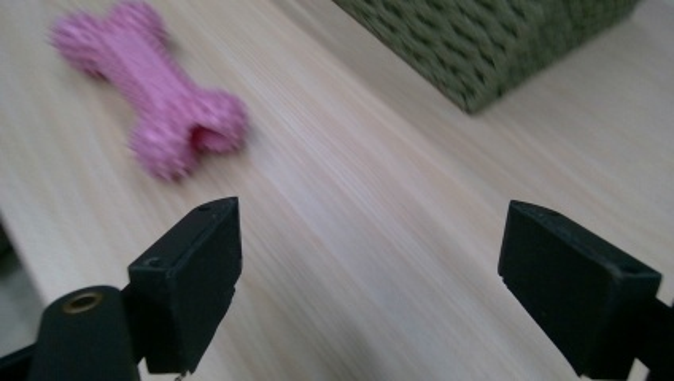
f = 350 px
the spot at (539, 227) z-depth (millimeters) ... 81
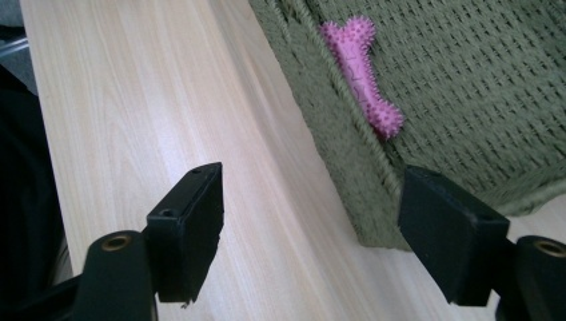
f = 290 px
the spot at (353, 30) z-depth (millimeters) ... 255
